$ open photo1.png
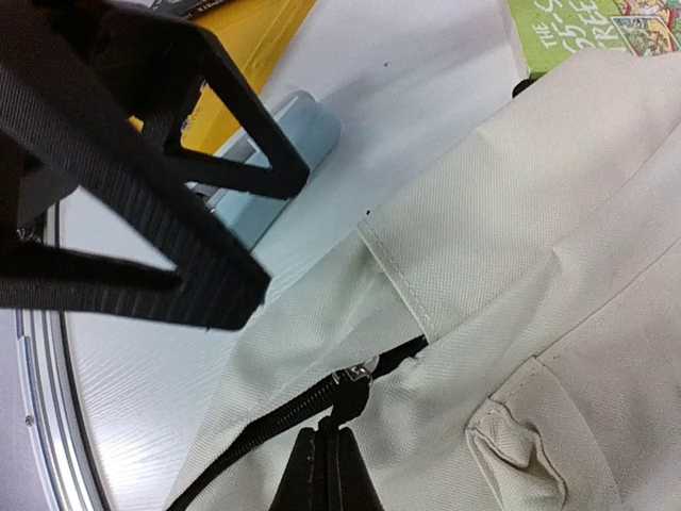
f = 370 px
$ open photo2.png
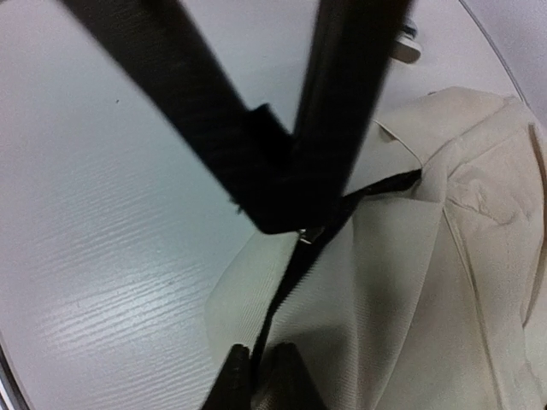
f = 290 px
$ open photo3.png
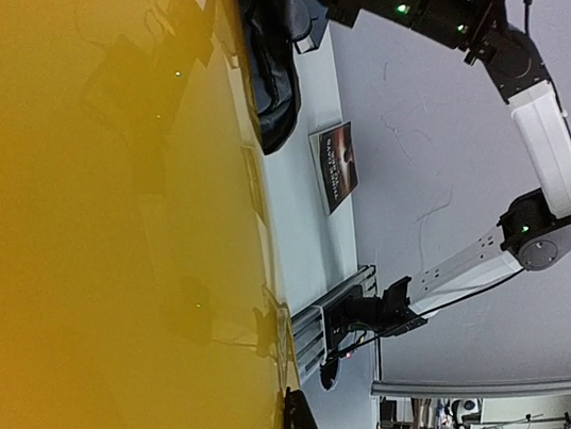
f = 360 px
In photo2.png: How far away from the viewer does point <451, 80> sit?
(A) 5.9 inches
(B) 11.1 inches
B
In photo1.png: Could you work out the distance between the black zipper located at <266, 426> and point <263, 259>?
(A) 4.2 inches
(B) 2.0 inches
A
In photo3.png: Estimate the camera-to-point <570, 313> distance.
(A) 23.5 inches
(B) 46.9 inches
A
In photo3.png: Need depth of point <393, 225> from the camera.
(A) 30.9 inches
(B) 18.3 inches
A
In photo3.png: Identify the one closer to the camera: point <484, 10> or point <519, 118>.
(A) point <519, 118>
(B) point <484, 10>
B
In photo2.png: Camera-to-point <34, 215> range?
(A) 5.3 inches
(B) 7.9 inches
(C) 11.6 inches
B
